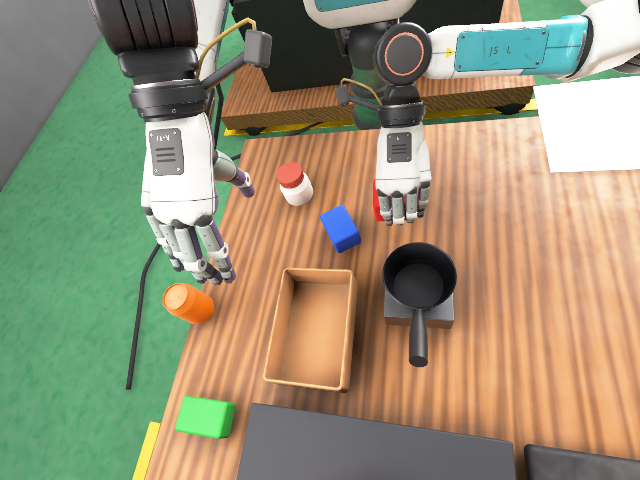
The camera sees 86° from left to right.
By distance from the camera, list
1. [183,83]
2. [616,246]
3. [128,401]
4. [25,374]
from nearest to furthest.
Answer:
[183,83]
[616,246]
[128,401]
[25,374]

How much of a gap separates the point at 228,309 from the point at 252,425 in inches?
8.81

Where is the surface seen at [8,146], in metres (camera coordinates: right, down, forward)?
(-2.168, -0.651, 2.377)

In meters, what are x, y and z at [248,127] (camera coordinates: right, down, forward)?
(-0.406, -0.639, 1.939)

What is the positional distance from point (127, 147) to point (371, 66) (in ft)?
6.550

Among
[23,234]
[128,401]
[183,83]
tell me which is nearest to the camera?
[183,83]

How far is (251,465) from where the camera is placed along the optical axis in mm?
444

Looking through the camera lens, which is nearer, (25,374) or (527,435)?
(527,435)

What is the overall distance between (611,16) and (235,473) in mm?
773

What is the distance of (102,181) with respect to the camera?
212.3cm

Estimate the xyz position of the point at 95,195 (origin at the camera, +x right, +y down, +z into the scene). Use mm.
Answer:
(-1365, -271, 2077)

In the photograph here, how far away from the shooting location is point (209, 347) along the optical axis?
610mm

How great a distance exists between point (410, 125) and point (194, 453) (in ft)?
1.932

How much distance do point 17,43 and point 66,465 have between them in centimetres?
277.4

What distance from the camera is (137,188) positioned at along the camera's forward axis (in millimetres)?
2015

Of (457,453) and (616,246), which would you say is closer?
(457,453)

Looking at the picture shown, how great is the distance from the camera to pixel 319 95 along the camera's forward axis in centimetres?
178.2

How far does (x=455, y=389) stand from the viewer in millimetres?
489

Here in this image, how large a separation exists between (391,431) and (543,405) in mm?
213

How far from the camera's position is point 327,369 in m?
0.540

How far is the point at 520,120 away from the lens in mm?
673

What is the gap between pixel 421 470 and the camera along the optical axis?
399 mm
